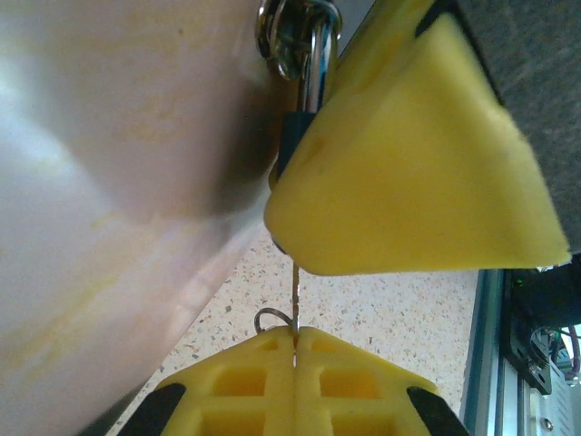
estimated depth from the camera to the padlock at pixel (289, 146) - 6.1 cm.
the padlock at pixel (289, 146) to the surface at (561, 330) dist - 51.7 cm.
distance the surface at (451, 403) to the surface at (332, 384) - 25.1 cm.
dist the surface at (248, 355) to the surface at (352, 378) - 2.2 cm.
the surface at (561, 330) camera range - 42.7 cm.
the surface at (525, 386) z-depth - 34.4 cm.
